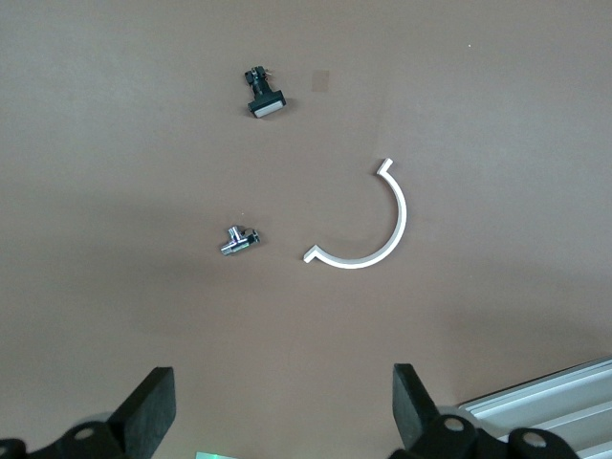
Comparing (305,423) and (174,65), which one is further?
(305,423)

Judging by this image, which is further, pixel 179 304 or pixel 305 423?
pixel 305 423

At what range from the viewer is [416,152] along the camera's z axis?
543mm

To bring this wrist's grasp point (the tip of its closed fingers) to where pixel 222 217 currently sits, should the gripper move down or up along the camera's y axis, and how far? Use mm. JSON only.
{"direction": "up", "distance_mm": 87}

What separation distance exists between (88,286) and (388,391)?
516 mm

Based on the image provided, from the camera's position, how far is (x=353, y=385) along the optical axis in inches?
24.16

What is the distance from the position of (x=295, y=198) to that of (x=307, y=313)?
0.602 feet

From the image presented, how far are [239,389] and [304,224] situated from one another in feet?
0.99

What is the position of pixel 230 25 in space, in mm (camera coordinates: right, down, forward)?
(-109, -290, 513)

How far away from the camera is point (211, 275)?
1.903 ft

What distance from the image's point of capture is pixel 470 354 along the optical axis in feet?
1.97

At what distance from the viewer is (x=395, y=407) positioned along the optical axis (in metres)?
0.14

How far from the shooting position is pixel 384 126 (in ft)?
1.76

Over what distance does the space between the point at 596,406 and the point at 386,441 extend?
319 mm

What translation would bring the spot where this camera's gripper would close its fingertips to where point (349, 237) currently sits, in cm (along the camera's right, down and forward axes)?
(7.2, -5.6, 40.3)

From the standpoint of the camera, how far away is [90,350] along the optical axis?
60.5 centimetres

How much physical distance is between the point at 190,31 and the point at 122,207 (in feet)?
0.90

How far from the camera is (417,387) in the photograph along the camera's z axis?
12.8 cm

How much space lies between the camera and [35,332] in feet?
1.97

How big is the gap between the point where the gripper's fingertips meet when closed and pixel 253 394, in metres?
0.51

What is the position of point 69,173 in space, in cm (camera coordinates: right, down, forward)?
(-36.0, -9.0, 55.2)

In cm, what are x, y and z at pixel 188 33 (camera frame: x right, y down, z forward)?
(-16.8, -28.0, 51.5)

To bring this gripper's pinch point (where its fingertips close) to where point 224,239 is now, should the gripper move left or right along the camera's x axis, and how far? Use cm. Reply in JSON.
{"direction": "left", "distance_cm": 12.0}

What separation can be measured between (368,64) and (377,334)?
409 mm

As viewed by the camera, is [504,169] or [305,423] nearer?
[504,169]
